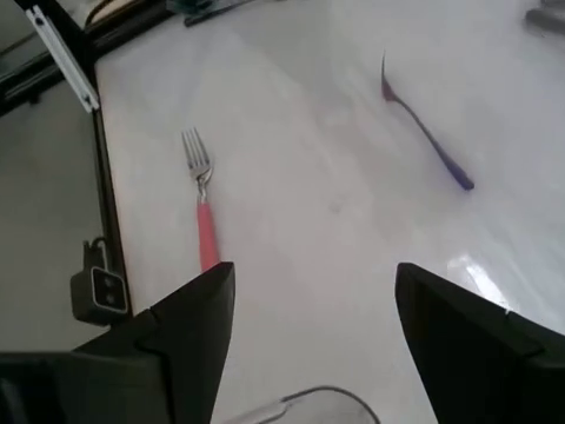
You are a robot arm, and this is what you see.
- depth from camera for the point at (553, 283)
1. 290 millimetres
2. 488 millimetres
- 1
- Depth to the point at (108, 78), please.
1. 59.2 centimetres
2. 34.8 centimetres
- 1
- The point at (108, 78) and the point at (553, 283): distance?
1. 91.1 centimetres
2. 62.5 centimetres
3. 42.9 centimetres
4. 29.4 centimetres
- 2
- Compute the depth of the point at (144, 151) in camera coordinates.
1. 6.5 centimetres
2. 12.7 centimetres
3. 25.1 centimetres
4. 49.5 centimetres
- 4
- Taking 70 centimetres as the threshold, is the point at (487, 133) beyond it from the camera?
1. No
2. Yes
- 1
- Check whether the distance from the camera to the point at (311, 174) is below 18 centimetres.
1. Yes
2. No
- 2
